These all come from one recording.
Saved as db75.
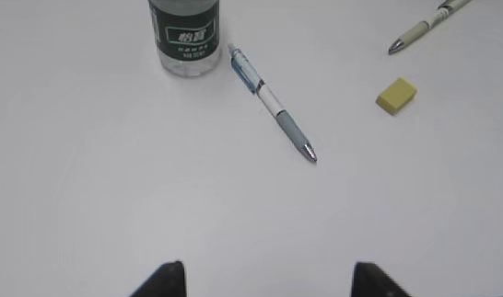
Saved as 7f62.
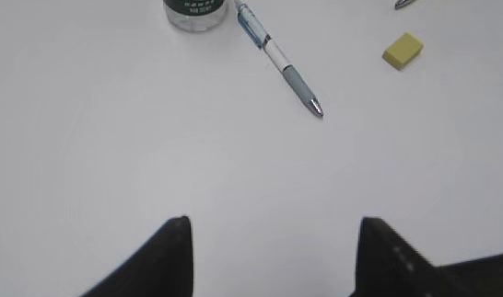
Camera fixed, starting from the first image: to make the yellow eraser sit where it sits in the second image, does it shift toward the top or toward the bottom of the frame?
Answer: Toward the top
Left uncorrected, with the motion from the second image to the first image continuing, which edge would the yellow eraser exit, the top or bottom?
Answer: Bottom
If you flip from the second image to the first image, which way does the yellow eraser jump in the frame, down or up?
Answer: Down
